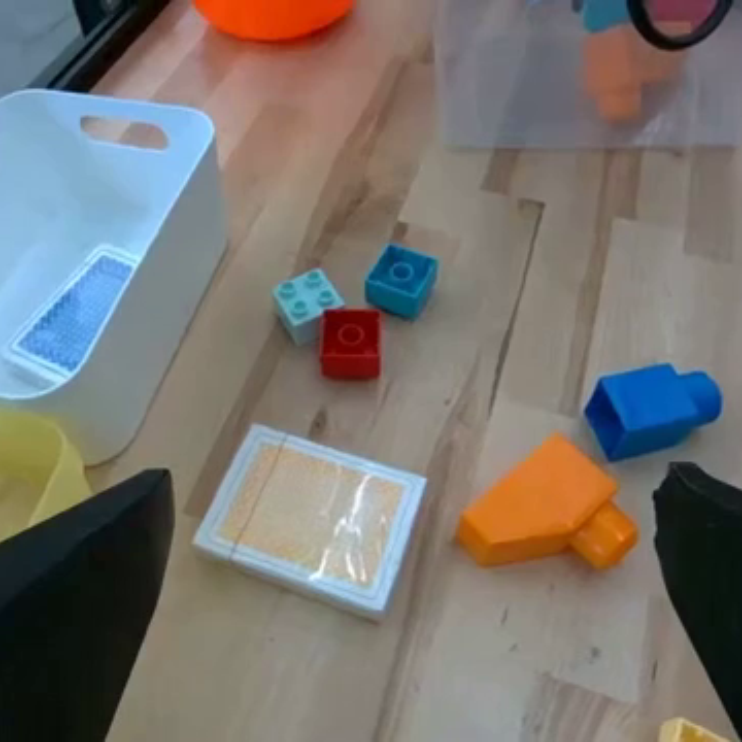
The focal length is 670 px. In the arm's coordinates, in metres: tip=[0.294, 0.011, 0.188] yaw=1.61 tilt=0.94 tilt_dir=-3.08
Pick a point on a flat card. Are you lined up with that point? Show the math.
Flat card: pixel (308, 522)
Going straight down, the gripper lands at: (392, 692)
Gap right in the image ≈ -0.035 m
Gap up in the image ≈ 0.068 m
Image right, in the arm's axes = (cos(yaw), sin(yaw)) = (cos(1.61), sin(1.61)) = (-0.039, 0.999)
Image up, in the arm's axes = (-sin(yaw), cos(yaw)) = (-0.999, -0.039)
Move = gap right × image right + gap up × image up = -0.035 × (-0.039, 0.999) + 0.068 × (-0.999, -0.039) = (-0.067, -0.038) m
Target = tip + move = (0.294, 0.011) + (-0.067, -0.038) = (0.227, -0.027) m
Distance to move = √((-0.067)² + (-0.038)²) = 0.077 m
Lined up (within 0.02 m)? 0.077 ≥ 0.02, so no
